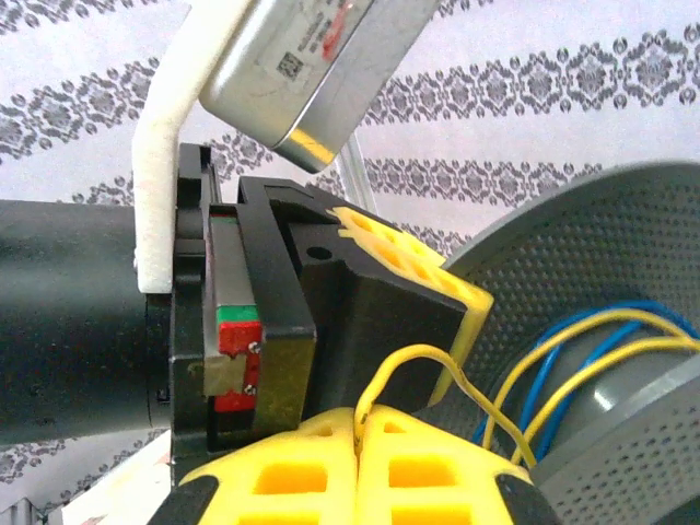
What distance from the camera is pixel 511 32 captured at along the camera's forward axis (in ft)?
1.68

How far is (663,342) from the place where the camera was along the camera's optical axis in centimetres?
15.0

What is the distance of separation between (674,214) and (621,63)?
38.7 centimetres

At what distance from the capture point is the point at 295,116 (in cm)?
7.7

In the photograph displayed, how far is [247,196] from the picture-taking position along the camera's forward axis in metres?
0.11

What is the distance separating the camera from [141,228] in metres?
0.07

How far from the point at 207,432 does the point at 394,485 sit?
3.3cm

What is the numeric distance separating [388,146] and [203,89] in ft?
2.41

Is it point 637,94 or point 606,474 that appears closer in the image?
point 606,474

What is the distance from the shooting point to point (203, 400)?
71 mm

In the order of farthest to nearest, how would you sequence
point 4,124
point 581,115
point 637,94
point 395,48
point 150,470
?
point 150,470 → point 4,124 → point 581,115 → point 637,94 → point 395,48

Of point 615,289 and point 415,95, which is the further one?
point 415,95

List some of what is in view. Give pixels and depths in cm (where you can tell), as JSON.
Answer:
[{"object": "yellow cable", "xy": [410, 351]}, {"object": "grey spool", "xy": [613, 263], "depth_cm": 15.5}]

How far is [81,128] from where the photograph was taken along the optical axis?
586mm

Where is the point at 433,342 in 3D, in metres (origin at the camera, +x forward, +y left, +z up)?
(0.113, -0.022, -0.020)

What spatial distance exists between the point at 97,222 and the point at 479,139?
23.76 inches

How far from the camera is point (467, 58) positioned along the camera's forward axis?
0.57 meters

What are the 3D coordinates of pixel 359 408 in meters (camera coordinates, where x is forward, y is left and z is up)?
(0.085, -0.002, -0.028)
